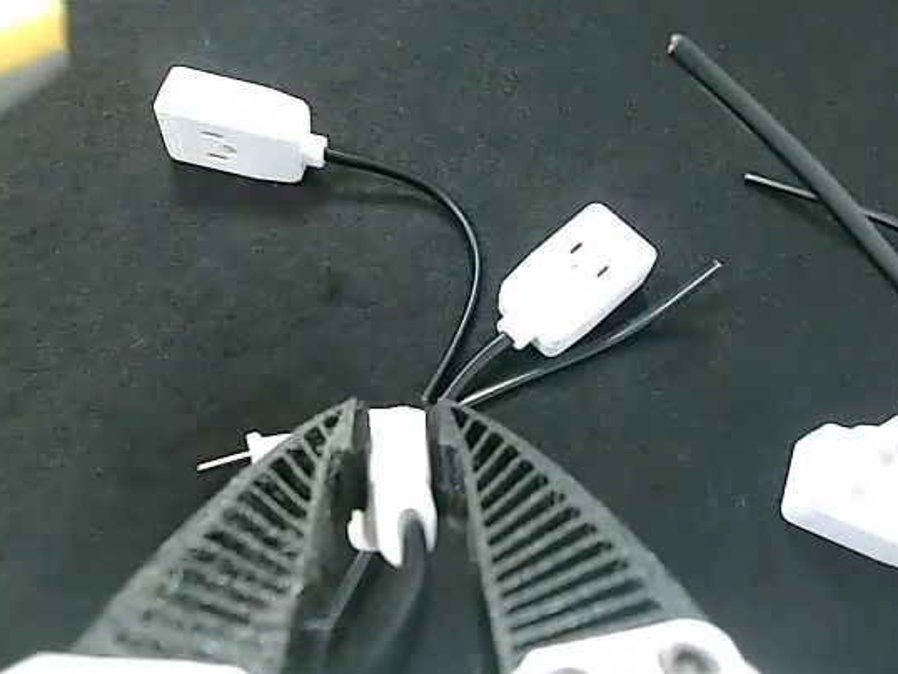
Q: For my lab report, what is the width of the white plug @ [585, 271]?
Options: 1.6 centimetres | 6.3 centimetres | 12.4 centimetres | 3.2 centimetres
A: 3.2 centimetres
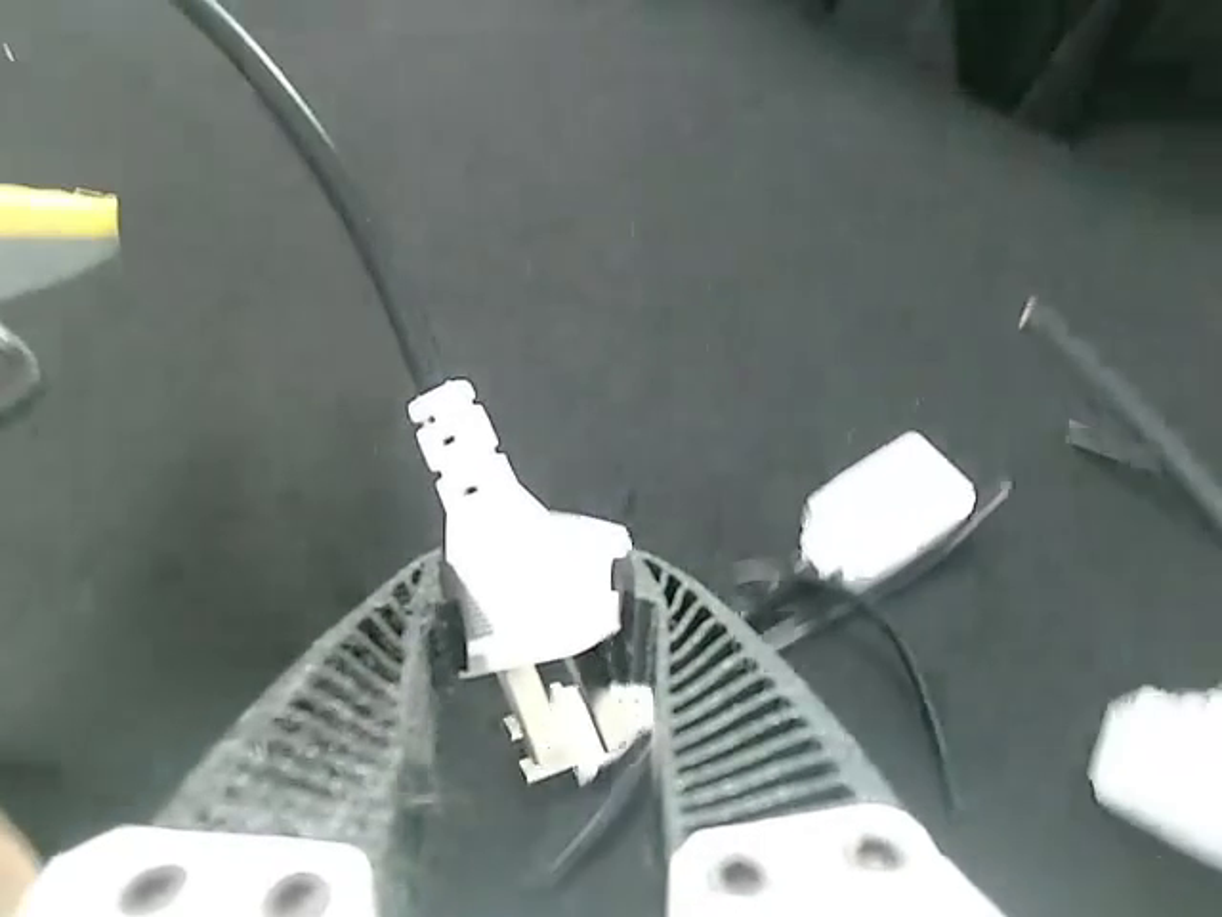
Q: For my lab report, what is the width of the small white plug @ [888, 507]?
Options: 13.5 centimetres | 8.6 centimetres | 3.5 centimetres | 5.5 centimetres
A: 3.5 centimetres
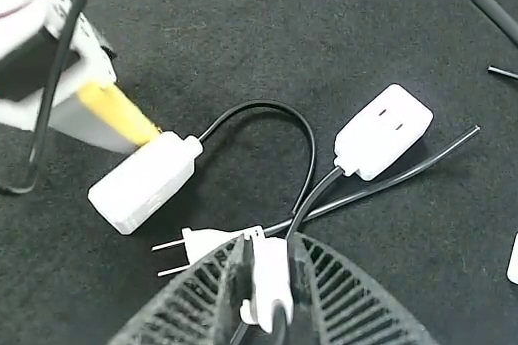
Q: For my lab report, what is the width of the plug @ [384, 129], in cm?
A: 3.2 centimetres.
